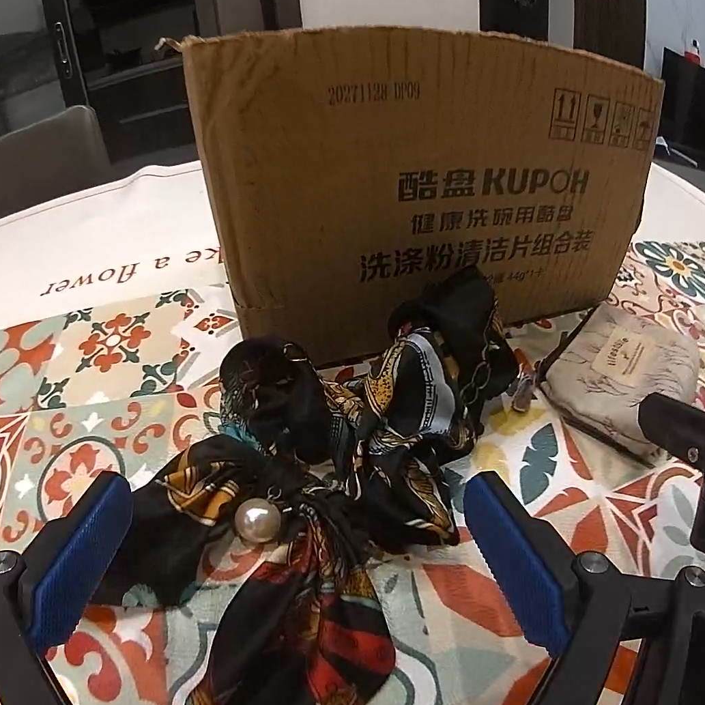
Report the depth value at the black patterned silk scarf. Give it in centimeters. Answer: 13.9cm.
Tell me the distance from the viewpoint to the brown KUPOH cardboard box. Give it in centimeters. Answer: 14.3cm.
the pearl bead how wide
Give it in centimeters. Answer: 1.7cm.
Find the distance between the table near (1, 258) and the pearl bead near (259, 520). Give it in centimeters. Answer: 41.9cm.
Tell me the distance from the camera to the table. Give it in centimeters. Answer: 36.7cm.
